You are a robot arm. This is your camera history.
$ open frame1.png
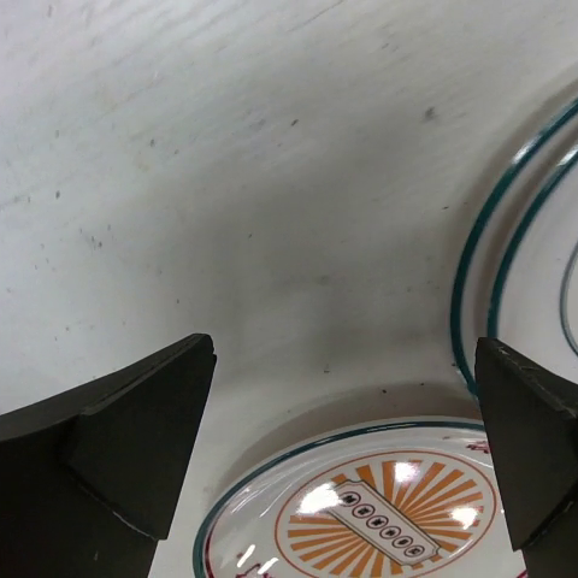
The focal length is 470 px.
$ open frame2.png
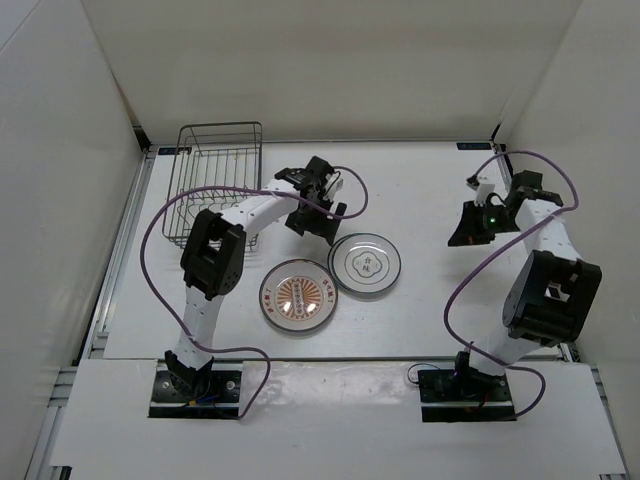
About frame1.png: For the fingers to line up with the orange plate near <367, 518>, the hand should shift 1.1 cm to the right.
